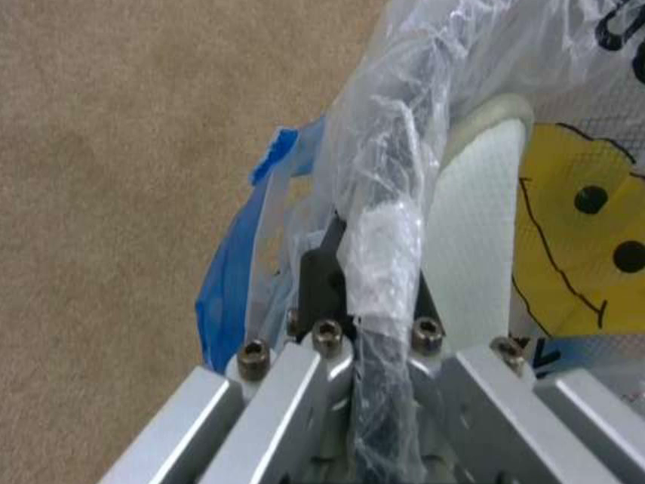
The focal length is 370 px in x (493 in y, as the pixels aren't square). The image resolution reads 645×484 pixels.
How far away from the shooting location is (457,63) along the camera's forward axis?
120 mm

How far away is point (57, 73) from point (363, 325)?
1.512 ft

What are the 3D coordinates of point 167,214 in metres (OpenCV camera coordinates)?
(-0.173, -0.023, 0.408)

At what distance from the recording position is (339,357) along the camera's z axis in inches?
3.81

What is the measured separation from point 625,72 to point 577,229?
6.8cm

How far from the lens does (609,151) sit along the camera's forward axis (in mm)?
172

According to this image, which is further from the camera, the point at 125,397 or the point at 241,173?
the point at 241,173

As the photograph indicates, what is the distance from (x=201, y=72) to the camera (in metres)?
0.478

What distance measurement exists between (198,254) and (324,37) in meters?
0.343

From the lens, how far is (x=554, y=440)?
68mm

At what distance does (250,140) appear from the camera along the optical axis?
47.9 centimetres

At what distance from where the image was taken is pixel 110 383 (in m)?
0.341

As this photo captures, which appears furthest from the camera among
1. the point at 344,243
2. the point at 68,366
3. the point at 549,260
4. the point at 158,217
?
the point at 158,217

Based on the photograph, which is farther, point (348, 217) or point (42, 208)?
point (42, 208)

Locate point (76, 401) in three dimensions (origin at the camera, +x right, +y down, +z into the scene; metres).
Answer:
(-0.223, 0.109, 0.327)

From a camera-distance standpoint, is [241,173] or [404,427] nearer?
[404,427]

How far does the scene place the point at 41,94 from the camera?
391mm

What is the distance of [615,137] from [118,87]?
0.466m

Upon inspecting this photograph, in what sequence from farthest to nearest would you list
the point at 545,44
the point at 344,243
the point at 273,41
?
1. the point at 273,41
2. the point at 545,44
3. the point at 344,243

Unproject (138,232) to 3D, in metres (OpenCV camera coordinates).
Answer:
(-0.197, -0.008, 0.391)

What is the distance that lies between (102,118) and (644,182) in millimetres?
473

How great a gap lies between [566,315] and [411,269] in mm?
161

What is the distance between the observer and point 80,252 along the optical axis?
0.363 meters
